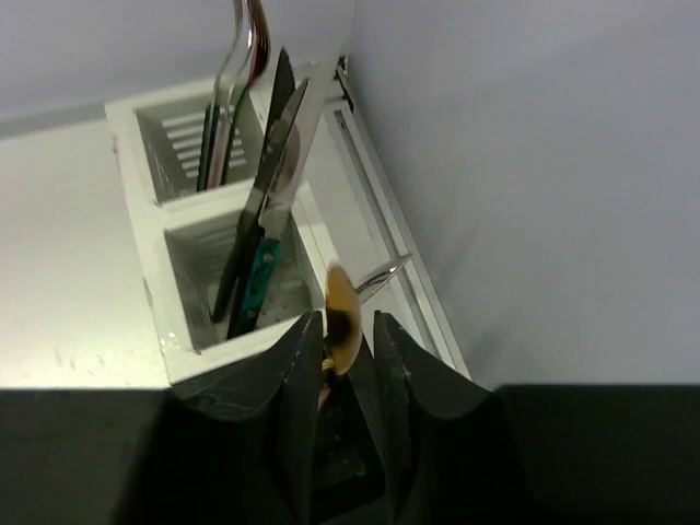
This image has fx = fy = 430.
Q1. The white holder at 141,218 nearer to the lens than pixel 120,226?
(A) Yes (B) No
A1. A

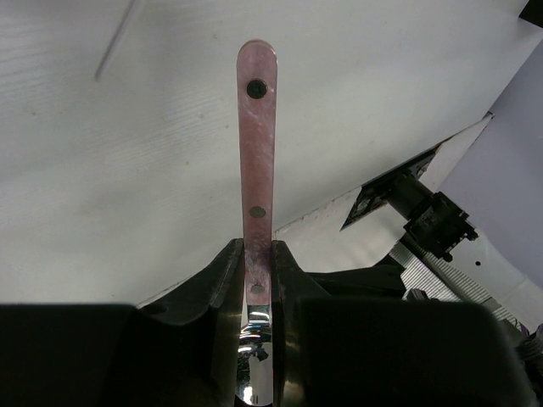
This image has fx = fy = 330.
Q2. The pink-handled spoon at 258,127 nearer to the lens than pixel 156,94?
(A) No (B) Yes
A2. B

